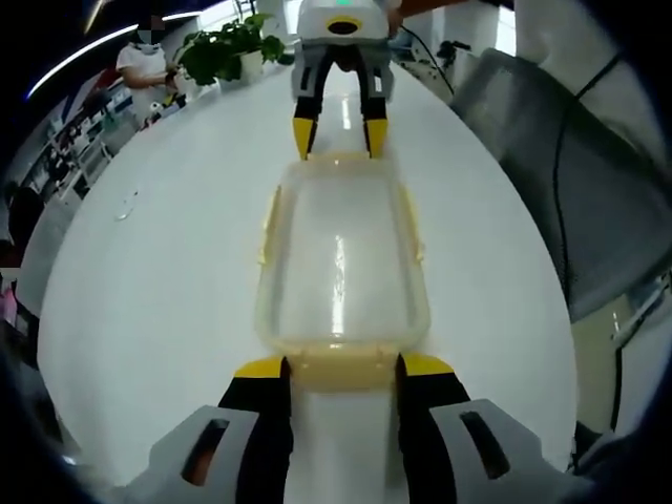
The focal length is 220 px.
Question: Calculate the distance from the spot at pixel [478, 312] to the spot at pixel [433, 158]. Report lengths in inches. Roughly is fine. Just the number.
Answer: 7

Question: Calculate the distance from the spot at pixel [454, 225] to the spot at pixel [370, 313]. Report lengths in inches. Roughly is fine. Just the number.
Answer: 5

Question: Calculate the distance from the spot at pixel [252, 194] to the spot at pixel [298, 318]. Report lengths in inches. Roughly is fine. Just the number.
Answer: 6

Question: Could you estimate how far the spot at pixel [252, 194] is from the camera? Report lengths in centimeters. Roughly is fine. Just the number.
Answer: 22

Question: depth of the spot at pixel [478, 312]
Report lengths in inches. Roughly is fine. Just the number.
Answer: 6

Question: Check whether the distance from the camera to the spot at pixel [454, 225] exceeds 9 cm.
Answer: yes

